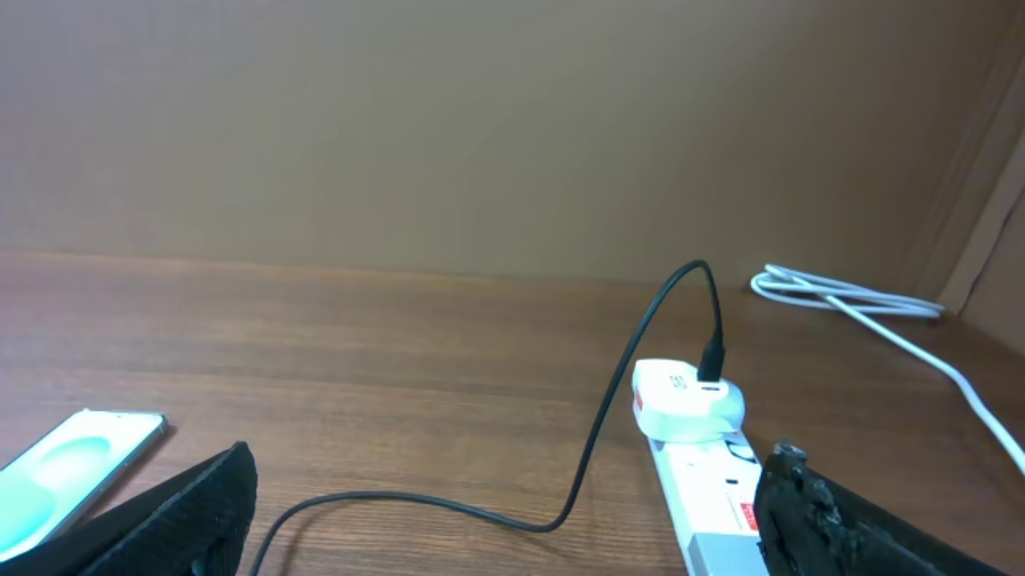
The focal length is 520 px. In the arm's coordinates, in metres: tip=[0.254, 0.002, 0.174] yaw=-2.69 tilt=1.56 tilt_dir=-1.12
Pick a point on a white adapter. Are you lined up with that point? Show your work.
White adapter: pixel (689, 399)
Going straight down, the gripper lands: below the picture
Gap right in the picture ~ 0.127 m
Gap up in the picture ~ 0.207 m
Picture right, in the arm's axes = (cos(yaw), sin(yaw)) = (cos(-2.69), sin(-2.69)) = (-0.900, -0.436)
Picture up, in the arm's axes = (-sin(yaw), cos(yaw)) = (0.436, -0.900)
Move = gap right * picture right + gap up * picture up = 0.127 * (-0.900, -0.436) + 0.207 * (0.436, -0.900) = (-0.024, -0.242) m
Goal = tip + move = (0.254, 0.002) + (-0.024, -0.242) = (0.230, -0.240) m
Length of the move = sqrt((-0.024)**2 + (-0.242)**2) = 0.243 m
Lined up (within 0.02 m)? 0.243 >= 0.02, so no
